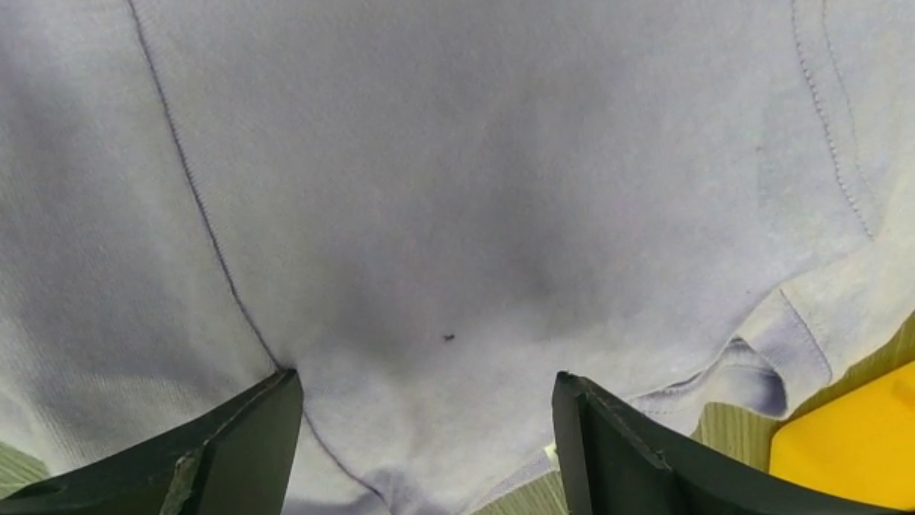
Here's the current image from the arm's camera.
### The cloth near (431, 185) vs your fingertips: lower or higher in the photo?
The cloth near (431, 185) is higher in the photo.

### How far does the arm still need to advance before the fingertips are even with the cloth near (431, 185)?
About 1.1 in along the axis.

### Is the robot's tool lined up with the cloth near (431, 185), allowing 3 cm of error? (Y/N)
N

